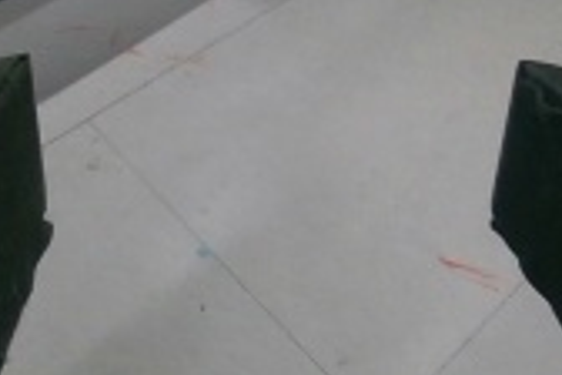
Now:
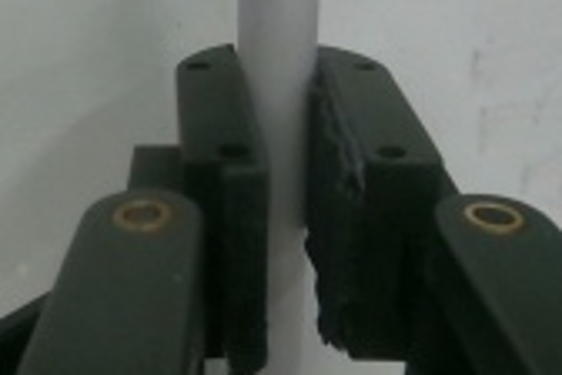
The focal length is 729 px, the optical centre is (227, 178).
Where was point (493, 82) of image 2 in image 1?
out of view
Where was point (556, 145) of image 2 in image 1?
out of view
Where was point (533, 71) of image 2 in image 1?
out of view
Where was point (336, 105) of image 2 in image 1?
on the gripper
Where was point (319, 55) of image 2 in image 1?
on the gripper
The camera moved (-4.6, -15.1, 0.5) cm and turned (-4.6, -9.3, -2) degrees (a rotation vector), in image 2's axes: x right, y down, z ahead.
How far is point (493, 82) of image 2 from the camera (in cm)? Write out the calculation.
In image 1: out of view, so can't triangulate
Depth ≈ 14.1 cm
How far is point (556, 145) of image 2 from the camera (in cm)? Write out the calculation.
In image 1: out of view, so can't triangulate
Depth ≈ 14.9 cm
